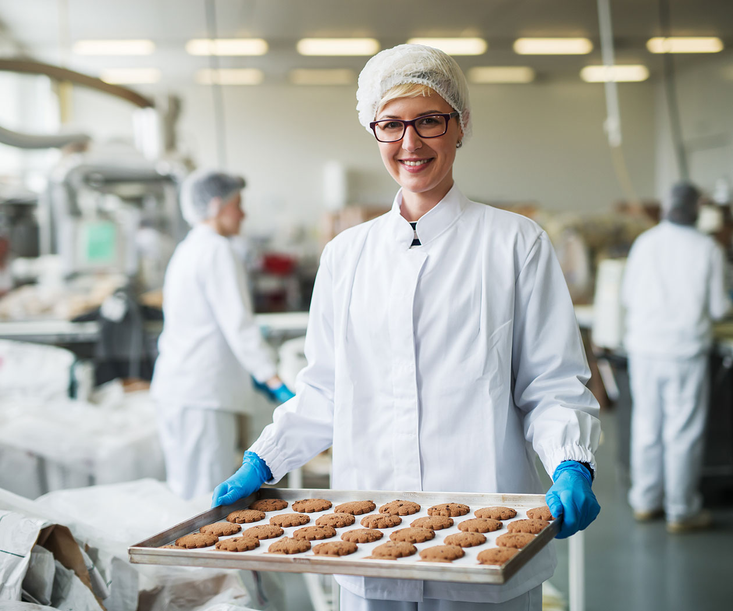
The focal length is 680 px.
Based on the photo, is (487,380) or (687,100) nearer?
(487,380)

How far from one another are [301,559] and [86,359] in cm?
336

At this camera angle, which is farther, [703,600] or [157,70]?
[157,70]

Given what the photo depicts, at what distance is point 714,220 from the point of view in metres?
5.41

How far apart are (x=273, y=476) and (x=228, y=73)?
981 cm

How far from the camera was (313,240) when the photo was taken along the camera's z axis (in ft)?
34.5

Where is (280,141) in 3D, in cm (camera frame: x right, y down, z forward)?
(-134, -256, 1064)

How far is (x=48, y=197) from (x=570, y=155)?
804 centimetres

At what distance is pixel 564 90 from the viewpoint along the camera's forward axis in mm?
10641

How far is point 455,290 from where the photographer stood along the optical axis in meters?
1.17

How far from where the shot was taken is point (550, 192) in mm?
10641

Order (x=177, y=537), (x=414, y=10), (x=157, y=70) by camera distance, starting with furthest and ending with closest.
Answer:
1. (x=157, y=70)
2. (x=414, y=10)
3. (x=177, y=537)

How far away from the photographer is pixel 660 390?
332 centimetres

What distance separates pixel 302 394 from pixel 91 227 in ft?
12.3

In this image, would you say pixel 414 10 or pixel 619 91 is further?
pixel 619 91

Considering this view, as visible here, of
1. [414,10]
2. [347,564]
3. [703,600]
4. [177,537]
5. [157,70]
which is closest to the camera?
[347,564]

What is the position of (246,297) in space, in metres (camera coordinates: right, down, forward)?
(-0.43, -0.03, 2.45)

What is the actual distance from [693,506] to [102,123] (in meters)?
9.81

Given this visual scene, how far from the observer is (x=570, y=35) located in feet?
28.5

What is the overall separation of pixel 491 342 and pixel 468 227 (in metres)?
0.22

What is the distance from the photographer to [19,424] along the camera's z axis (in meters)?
2.56

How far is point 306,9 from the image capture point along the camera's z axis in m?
7.73

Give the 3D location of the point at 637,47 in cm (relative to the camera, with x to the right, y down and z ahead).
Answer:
(369, -352, 930)
